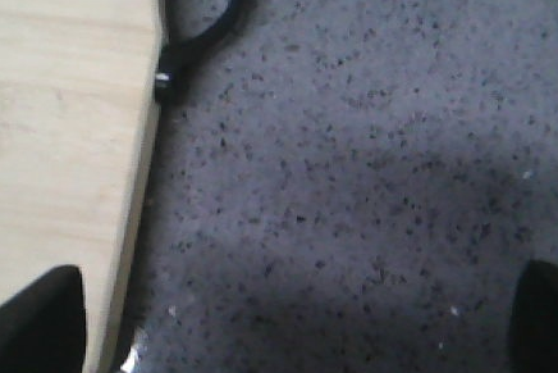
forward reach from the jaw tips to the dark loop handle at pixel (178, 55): 7.5 cm
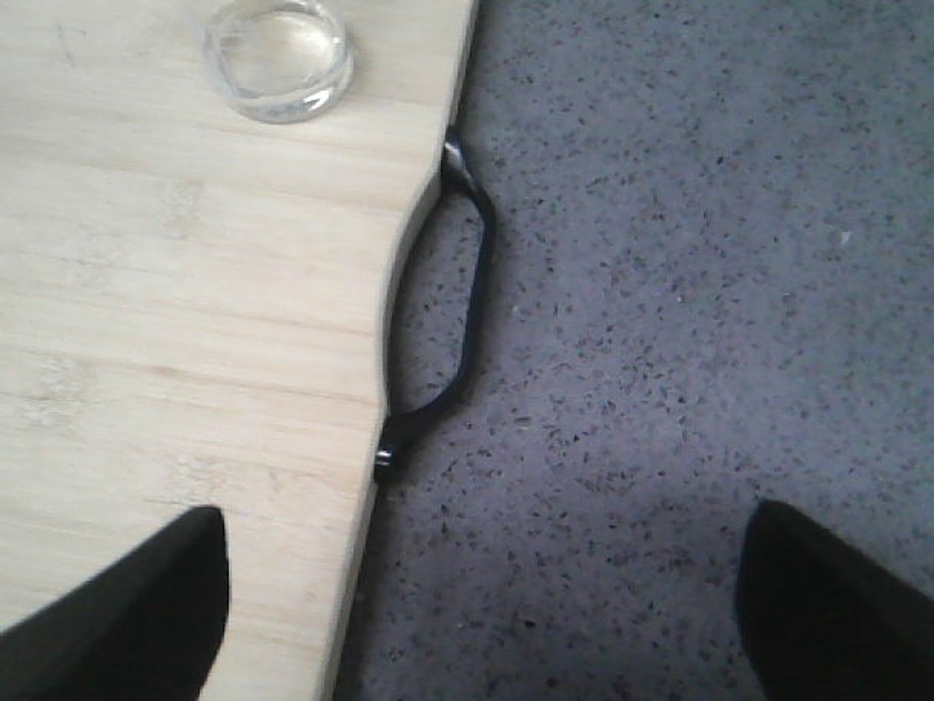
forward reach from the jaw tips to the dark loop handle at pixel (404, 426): 7.8 cm
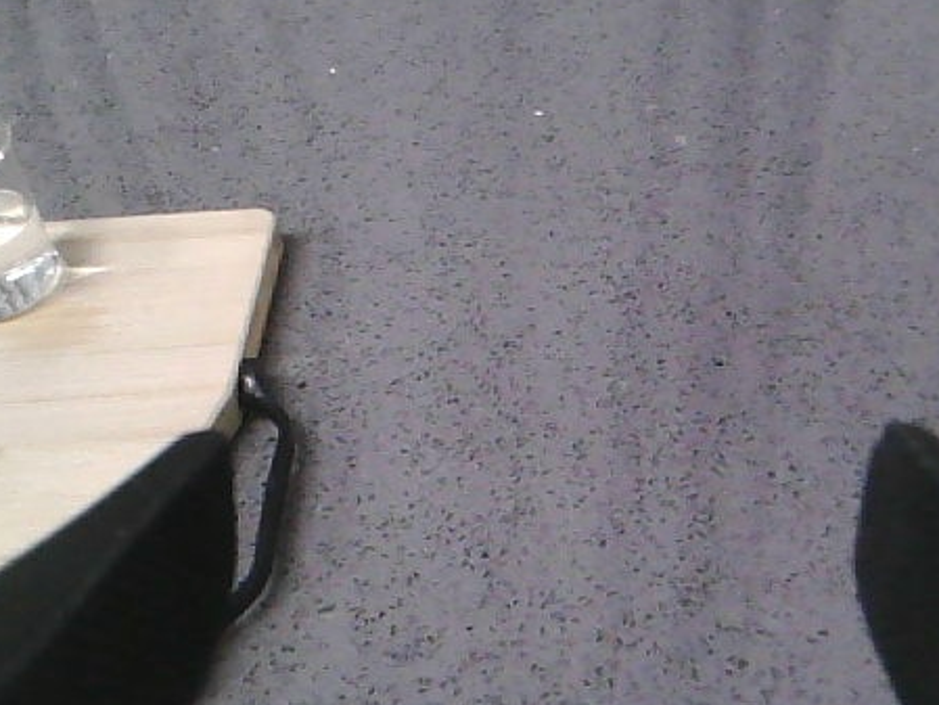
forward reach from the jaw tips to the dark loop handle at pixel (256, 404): 19.9 cm
